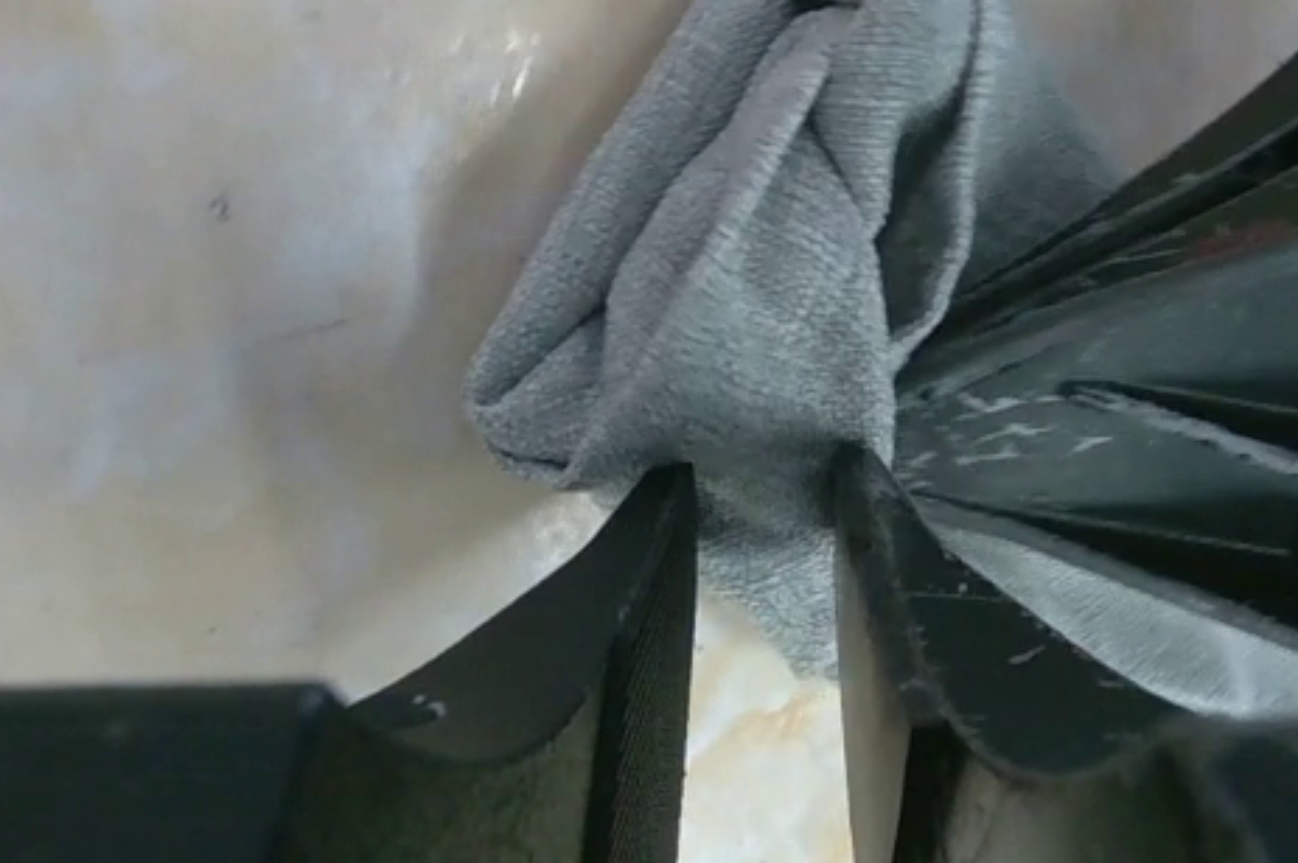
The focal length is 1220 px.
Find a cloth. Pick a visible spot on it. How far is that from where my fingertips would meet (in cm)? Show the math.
Where the fingertips would meet: pixel (768, 483), depth ≈ 14.9 cm
Cloth: pixel (842, 155), depth ≈ 14.4 cm
Ahead = object depth − fingertip depth = 14.4 − 14.9 = -0.5 cm
Right of the fingertips ≈ 0.9 cm
Down from the fingertips ≈ -3.9 cm
Straight-line distance = √(ahead² + right² + down²) = √((-0.5)² + 0.9² + (-3.9)²) = 4.0 cm
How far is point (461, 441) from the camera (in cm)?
14.5
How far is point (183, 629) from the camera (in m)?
0.131
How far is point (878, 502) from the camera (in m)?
0.123
